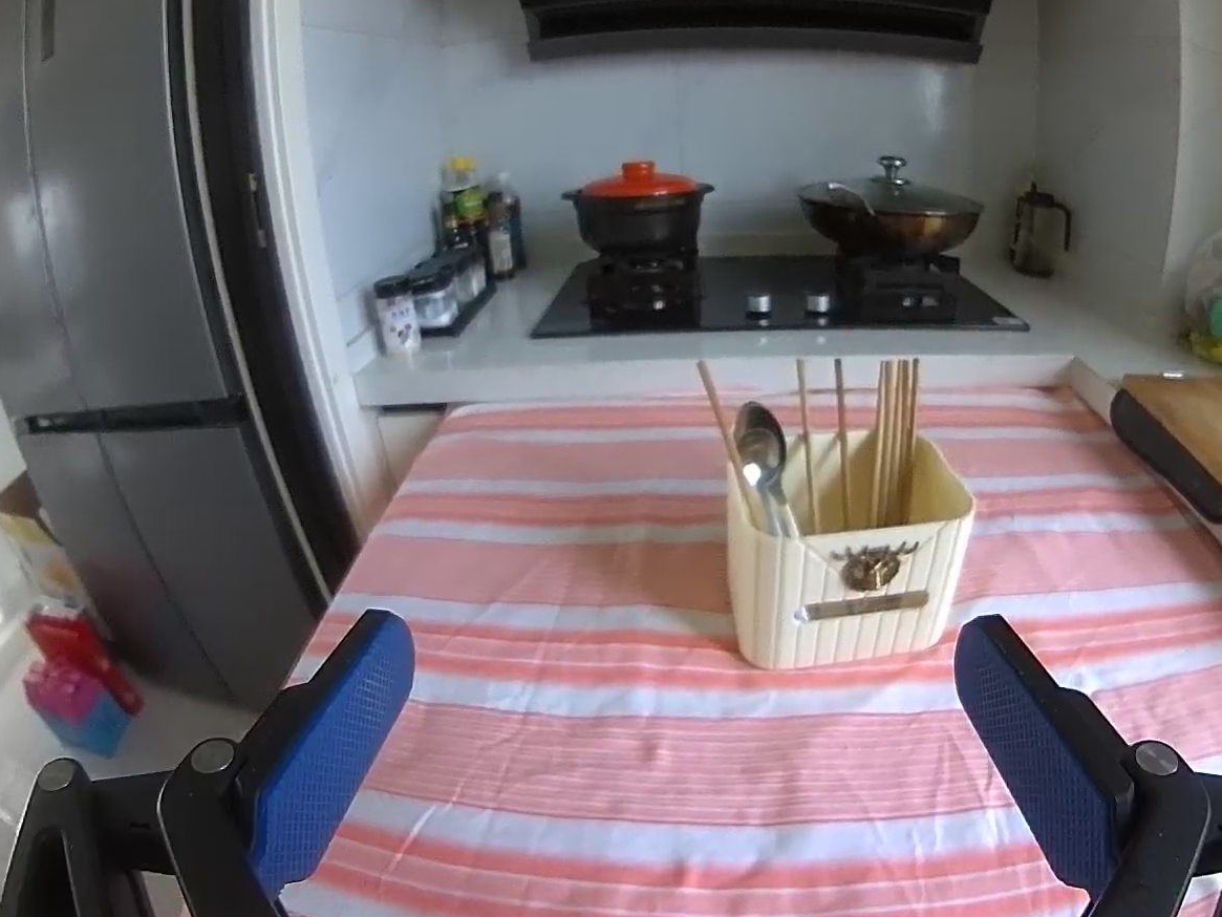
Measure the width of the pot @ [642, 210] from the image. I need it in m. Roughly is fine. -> 0.20
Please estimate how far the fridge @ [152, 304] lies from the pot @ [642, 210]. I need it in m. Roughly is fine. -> 0.79
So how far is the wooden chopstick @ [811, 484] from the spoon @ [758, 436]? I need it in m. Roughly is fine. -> 0.06
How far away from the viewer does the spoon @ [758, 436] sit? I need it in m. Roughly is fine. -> 0.48
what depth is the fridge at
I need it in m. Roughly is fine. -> 0.72
